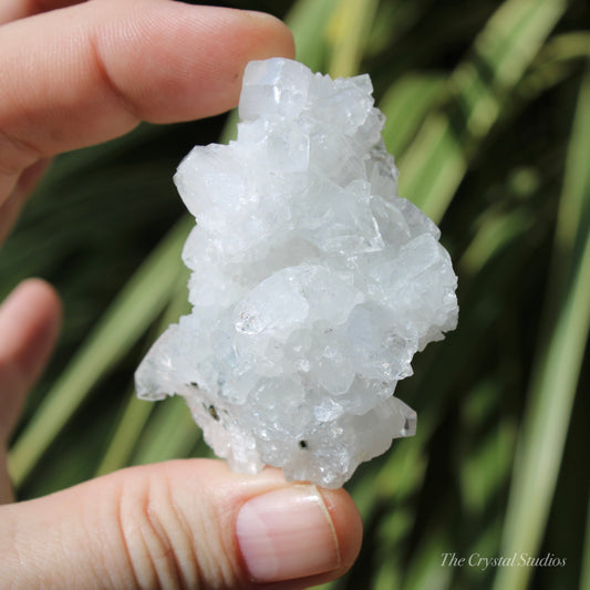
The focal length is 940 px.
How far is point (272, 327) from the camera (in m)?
0.121
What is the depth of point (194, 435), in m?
0.176
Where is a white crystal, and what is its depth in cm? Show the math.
Location: (302, 281)
Opposite edges: (292, 477), (309, 72)
Size in pixels = √((309 − 292)² + (477 − 72)²) = 405 px
Physical size ≈ 5.5 cm
Depth = focal length × physical size ÷ size in pixels = 940 × 5.5 ÷ 405 = 12.8 cm
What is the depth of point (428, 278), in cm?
12.5
